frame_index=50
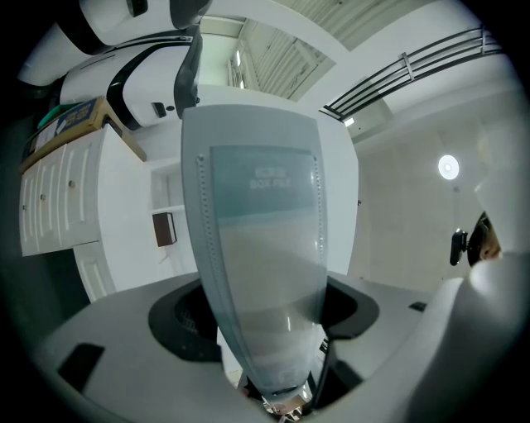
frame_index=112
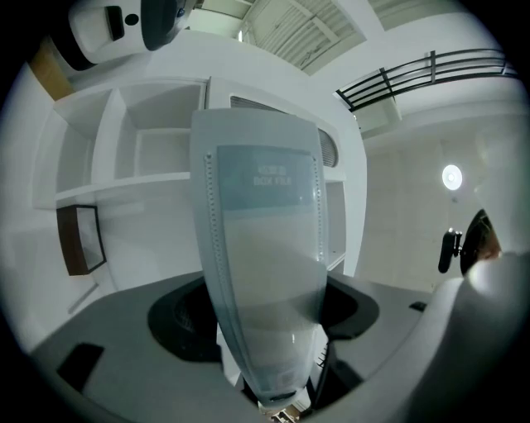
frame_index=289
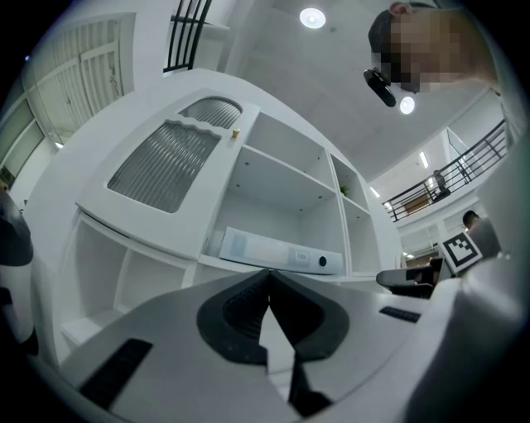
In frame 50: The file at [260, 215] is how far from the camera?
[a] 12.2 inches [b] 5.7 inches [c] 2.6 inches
c
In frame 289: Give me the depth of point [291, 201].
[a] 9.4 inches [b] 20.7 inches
b
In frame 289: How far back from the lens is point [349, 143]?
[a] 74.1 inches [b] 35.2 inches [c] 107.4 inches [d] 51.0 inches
c
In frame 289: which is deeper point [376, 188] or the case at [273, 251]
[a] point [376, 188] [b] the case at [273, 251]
a
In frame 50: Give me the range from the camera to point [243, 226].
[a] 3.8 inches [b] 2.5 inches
b
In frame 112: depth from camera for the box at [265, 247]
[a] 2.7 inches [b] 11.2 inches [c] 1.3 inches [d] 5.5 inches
a
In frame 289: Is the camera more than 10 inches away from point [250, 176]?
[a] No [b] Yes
b
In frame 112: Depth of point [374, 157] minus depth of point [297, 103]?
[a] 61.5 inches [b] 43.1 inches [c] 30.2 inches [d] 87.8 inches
a
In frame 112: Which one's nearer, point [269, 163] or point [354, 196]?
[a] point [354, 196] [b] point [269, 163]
b
